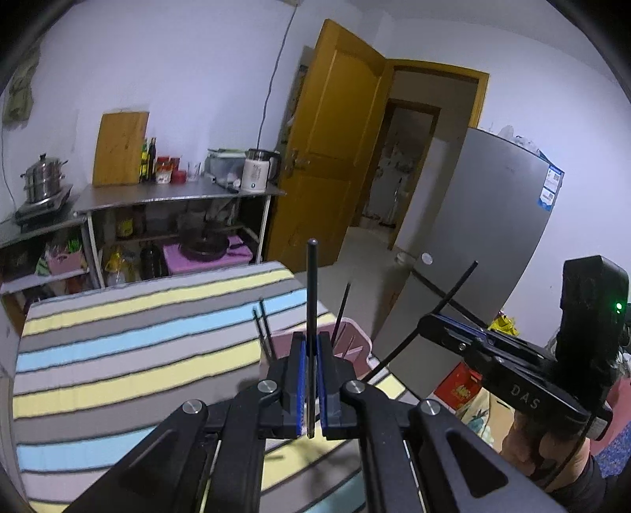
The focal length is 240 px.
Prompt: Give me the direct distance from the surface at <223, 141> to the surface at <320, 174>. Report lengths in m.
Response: roughly 0.741 m

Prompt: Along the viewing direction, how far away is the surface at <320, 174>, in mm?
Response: roughly 1669 mm

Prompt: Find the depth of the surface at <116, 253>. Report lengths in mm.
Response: roughly 1175 mm

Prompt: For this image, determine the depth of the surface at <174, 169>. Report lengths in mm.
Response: roughly 1256 mm

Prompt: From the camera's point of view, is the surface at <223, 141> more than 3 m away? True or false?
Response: false

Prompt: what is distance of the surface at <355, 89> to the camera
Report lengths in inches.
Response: roughly 55.6 in

